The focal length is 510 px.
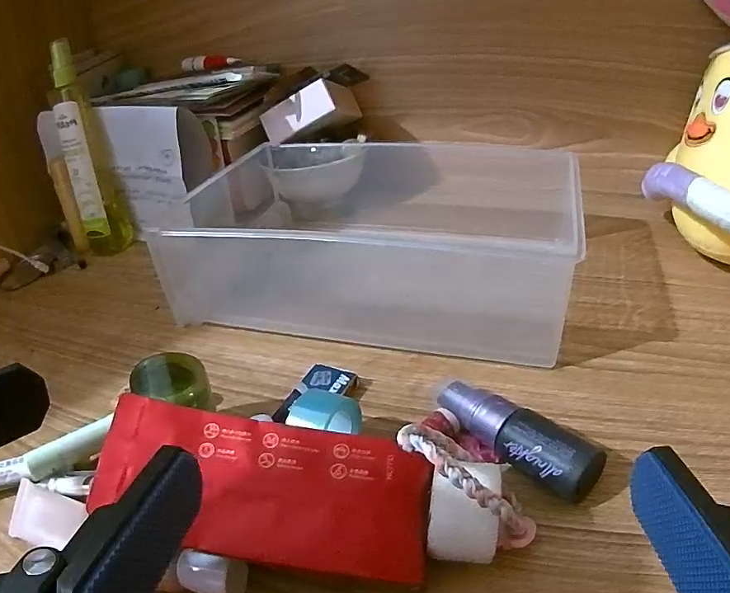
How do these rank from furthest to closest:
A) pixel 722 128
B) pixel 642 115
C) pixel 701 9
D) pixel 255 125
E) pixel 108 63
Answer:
pixel 108 63 > pixel 255 125 > pixel 642 115 > pixel 701 9 > pixel 722 128

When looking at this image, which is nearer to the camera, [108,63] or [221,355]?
[221,355]

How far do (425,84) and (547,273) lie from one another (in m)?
0.30

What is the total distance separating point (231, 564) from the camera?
170mm

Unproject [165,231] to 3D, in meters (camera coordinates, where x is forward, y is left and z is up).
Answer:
(0.298, 0.125, 0.041)

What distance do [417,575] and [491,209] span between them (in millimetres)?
292

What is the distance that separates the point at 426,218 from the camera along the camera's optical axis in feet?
1.34

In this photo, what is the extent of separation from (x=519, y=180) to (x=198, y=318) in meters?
0.25

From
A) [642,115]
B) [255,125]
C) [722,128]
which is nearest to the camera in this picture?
[722,128]

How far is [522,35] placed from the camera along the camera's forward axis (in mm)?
400

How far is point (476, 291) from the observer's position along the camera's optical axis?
0.828 ft

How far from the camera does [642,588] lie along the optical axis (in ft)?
0.50

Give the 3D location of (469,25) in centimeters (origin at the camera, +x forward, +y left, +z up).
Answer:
(41.3, -9.1, 24.9)

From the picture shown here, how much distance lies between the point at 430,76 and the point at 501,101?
0.07 metres

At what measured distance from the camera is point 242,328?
33.1 centimetres

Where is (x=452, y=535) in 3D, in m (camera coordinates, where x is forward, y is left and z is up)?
(0.162, -0.029, -0.084)

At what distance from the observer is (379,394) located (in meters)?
0.27

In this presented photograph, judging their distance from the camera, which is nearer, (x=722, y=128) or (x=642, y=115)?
(x=722, y=128)

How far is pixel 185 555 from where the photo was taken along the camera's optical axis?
172 millimetres

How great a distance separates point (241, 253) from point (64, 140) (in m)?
0.27

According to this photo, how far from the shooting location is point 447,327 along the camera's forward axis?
273mm

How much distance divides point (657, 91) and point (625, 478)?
0.36m

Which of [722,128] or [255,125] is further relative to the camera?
[255,125]
